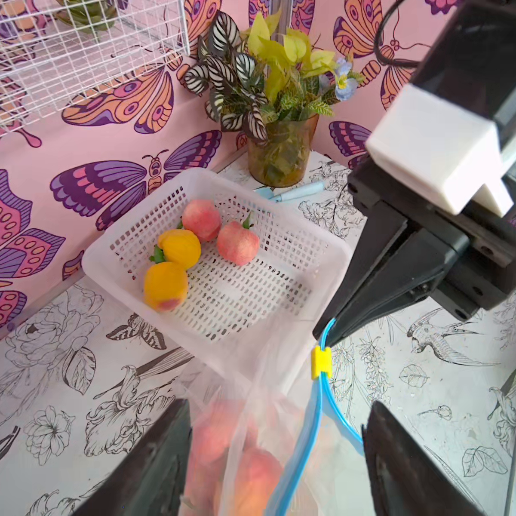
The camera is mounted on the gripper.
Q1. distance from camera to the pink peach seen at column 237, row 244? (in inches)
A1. 19.6 inches

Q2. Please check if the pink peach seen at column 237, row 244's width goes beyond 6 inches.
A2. No

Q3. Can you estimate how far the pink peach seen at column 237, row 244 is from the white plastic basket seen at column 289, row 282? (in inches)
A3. 4.7 inches

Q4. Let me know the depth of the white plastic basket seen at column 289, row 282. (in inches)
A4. 21.3 inches

